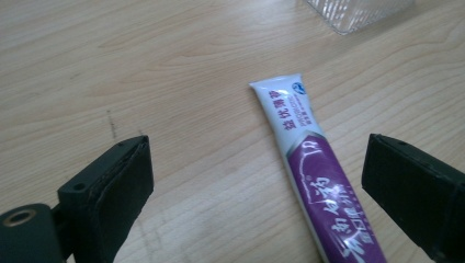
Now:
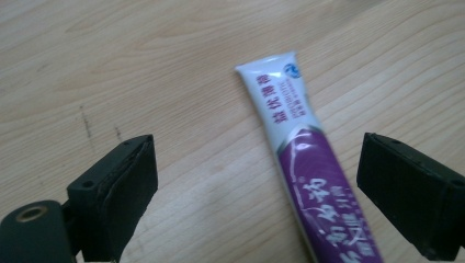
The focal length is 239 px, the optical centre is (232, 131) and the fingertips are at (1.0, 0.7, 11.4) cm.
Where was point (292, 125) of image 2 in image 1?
[300, 131]
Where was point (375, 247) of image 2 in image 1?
[374, 236]
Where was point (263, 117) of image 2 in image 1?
[274, 125]
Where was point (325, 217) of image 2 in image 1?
[329, 210]
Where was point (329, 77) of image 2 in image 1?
[329, 96]
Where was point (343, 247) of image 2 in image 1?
[346, 235]
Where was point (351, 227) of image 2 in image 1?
[352, 219]
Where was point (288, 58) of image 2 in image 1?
[296, 78]
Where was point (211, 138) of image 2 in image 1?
[226, 143]
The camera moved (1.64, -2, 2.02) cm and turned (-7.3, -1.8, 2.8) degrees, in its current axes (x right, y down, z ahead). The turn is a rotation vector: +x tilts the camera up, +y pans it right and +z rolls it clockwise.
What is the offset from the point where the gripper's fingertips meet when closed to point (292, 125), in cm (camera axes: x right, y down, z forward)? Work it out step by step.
In image 1: (300, 131)
Lens distortion: small
Without the rotation = (300, 131) rotated by (7.3, 1.8, -2.8) degrees = (308, 97)
Disparity in y = 97 - 125 = -28 px
Pixels from centre = 97 - 131 = -34 px
Depth = (focal length * move down - pixels from centre * move ahead) / disparity = (239 * (-2) - (-34) * 2.02) / (-28) = (-478 - (-68.68)) / (-28) = -409.32 / (-28) = 14.6 cm
Right of the camera = (x - centre x) * depth / focal length = (292 - 232) * 14.6 / 239 = 3.7 cm
Down from the camera = (y - centre y) * depth / focal length = (125 - 131) * 14.6 / 239 = -0.4 cm
Offset = (right, down, depth) - fingertips = (3.7, -0.4, 14.6) - (1.0, 0.7, 11.4) = (2.7, -1.1, 3.2) cm
Would closing now pinch that exact spot? no
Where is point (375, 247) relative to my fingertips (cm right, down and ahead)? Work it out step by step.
In image 1: (374, 236)
Lens distortion: small
Without the rotation = (374, 236) rotated by (7.3, 1.8, -2.8) degrees = (382, 196)
Disparity in y = 196 - 247 = -51 px
Pixels from centre = 196 - 131 = 65 px
Depth = (focal length * move down - pixels from centre * move ahead) / disparity = (239 * (-2) - 65 * 2.02) / (-51) = (-478 - 131.3) / (-51) = -609.3 / (-51) = 11.9 cm
Right of the camera = (x - centre x) * depth / focal length = (375 - 232) * 11.9 / 239 = 7.1 cm
Down from the camera = (y - centre y) * depth / focal length = (247 - 131) * 11.9 / 239 = 5.8 cm
Offset = (right, down, depth) - fingertips = (7.1, 5.8, 11.9) - (1.0, 0.7, 11.4) = (6.1, 5.1, 0.5) cm
Would closing now pinch that exact spot? no
